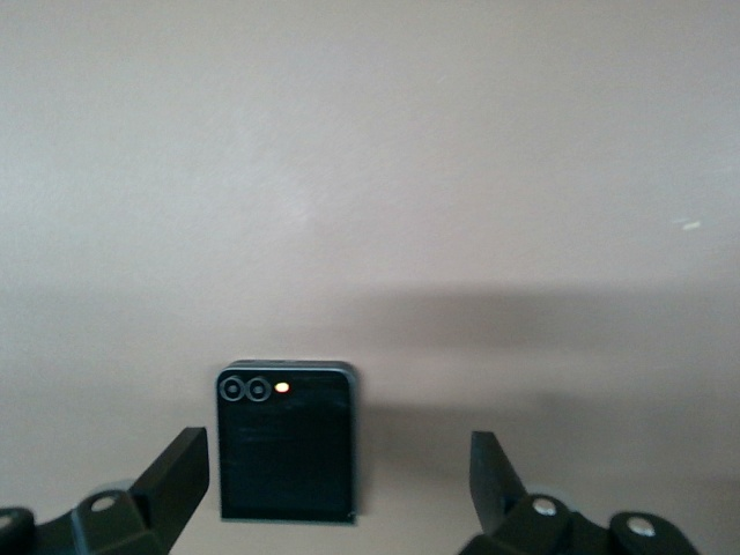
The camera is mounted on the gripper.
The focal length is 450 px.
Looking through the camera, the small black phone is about 22 cm away.
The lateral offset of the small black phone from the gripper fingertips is 3 cm to the left.
